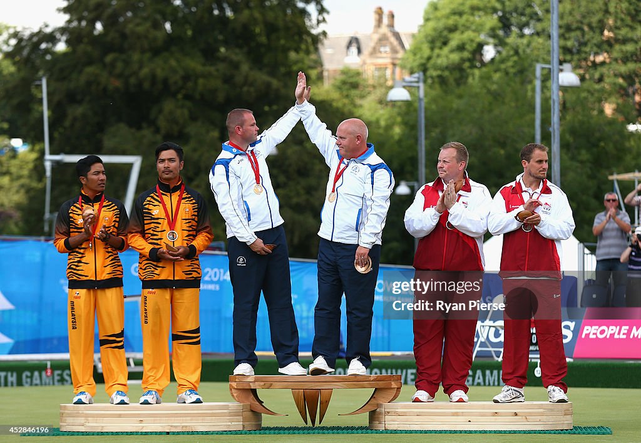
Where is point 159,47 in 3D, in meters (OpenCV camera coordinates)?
(-5.13, -5.53, 71.25)

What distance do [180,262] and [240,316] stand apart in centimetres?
65

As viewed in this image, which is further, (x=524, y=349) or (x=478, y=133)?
(x=478, y=133)

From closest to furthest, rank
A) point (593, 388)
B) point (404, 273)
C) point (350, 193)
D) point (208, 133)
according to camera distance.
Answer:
point (350, 193)
point (404, 273)
point (593, 388)
point (208, 133)

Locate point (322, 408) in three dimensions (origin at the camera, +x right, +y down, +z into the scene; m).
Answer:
(0.02, 1.48, 17.77)

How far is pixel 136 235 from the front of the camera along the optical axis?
17.6 m

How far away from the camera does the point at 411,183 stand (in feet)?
225

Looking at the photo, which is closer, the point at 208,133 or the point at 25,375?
the point at 25,375

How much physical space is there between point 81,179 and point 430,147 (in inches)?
2330

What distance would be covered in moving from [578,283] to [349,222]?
1046 cm

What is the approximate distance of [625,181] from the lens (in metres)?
71.6

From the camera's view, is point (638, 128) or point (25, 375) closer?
point (25, 375)

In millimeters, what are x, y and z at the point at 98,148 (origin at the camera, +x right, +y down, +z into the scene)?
(-7192, -2374, 72625)

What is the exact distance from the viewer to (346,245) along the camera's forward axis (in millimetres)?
17375

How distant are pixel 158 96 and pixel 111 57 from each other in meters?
3.05

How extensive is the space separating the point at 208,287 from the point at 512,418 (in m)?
15.3

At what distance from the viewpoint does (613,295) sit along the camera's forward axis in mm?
28344

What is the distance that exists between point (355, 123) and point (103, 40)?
55.7 m

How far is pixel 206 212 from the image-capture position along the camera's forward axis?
58.7 feet

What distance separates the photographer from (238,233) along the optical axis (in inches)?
680

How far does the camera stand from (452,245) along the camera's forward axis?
17.4 metres

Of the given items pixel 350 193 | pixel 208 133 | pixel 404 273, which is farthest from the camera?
pixel 208 133

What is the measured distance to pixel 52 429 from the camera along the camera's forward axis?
1780cm
